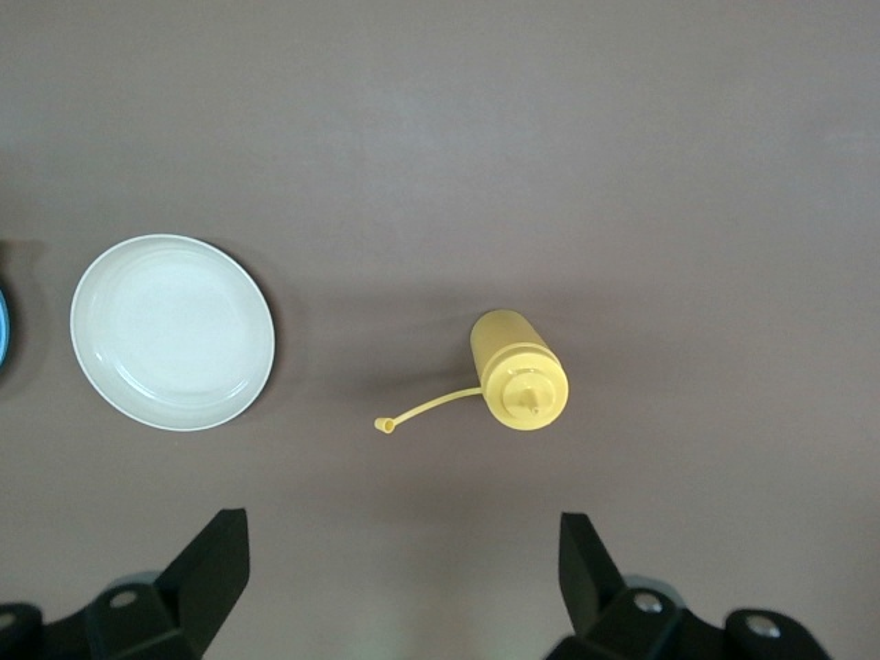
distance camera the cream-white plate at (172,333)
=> 53.9 centimetres.
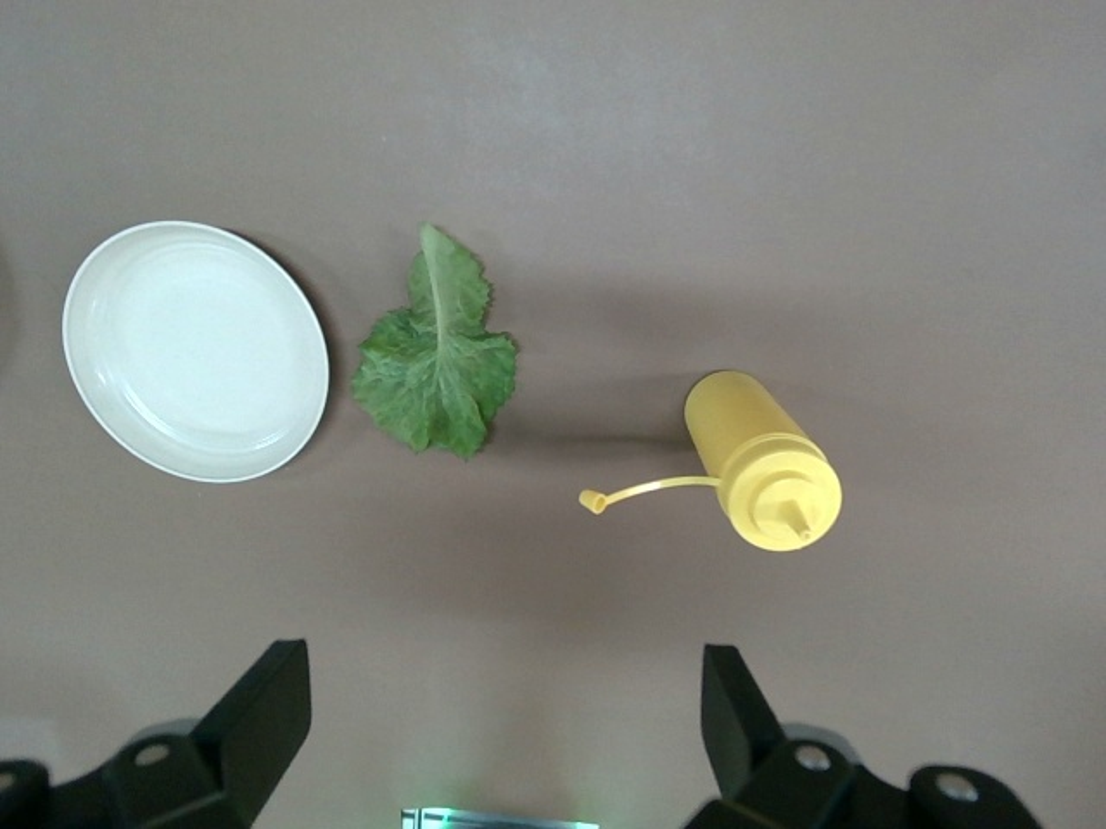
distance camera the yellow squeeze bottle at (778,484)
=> 35.2 centimetres.
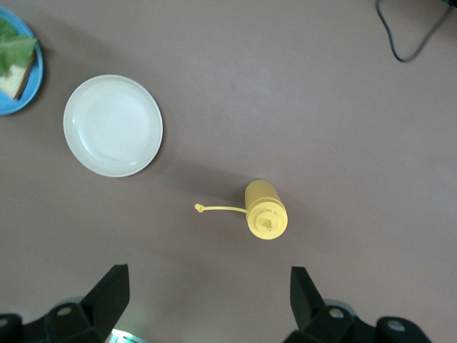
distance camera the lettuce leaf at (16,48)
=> 52.3 centimetres.
